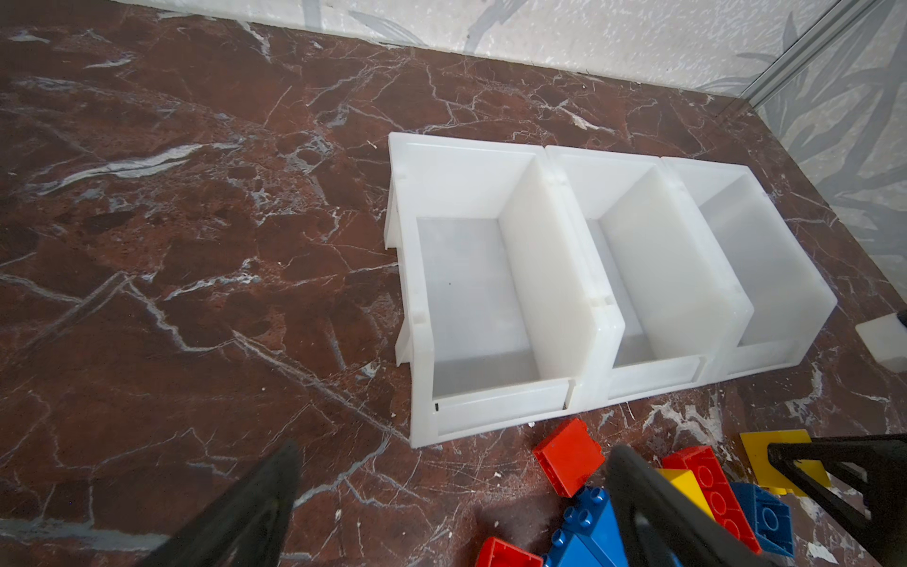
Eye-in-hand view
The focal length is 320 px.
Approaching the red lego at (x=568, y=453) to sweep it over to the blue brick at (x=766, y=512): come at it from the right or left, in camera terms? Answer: left
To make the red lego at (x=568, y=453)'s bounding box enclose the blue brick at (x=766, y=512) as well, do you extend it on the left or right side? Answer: right
